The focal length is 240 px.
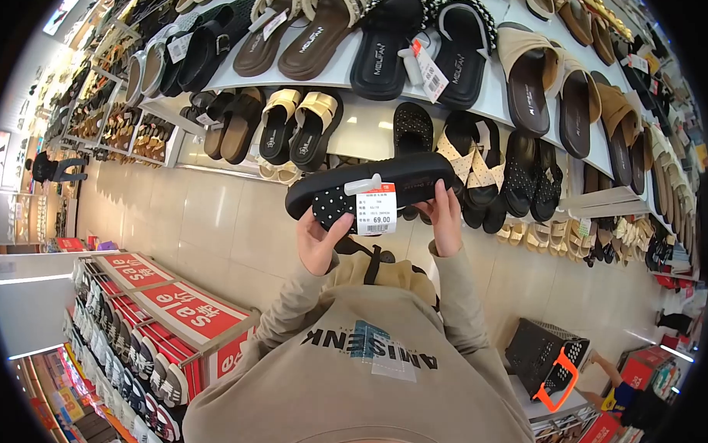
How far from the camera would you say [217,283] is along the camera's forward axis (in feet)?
4.951

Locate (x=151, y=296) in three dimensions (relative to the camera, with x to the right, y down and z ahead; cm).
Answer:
(-125.1, 45.3, 101.9)

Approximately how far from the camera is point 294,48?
257mm

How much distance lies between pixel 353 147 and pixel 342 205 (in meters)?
0.353

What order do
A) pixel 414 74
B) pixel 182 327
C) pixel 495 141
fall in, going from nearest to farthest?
1. pixel 414 74
2. pixel 495 141
3. pixel 182 327

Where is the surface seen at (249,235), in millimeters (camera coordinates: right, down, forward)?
(-719, 91, 1525)

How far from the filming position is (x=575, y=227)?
0.757 metres

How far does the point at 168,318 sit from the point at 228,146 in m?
1.013

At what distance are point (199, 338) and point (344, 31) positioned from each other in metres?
1.277

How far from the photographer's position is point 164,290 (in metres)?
1.166

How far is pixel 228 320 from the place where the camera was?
1.171m

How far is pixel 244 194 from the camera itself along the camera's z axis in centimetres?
155.2

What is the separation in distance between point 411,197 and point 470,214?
1.899ft

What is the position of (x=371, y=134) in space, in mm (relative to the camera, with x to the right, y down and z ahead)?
(45, -229, 597)

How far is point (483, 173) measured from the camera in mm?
484

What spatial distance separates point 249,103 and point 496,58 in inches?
23.98

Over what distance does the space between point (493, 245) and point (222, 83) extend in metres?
1.491

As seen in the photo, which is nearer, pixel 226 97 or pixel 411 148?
pixel 411 148

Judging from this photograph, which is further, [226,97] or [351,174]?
[226,97]

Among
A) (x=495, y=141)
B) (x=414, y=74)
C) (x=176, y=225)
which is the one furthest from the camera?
(x=176, y=225)

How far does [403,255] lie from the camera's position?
1.437m

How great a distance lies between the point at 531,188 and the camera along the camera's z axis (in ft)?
1.564

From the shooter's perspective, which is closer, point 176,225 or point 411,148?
point 411,148
